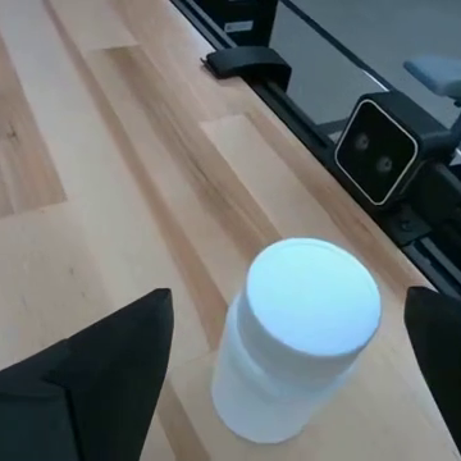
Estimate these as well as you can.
What's the left-right separation from the fingertips to the bottle? Answer in mm.
1mm right
What's the camera's distance to the bottle? Answer in mm.
100mm
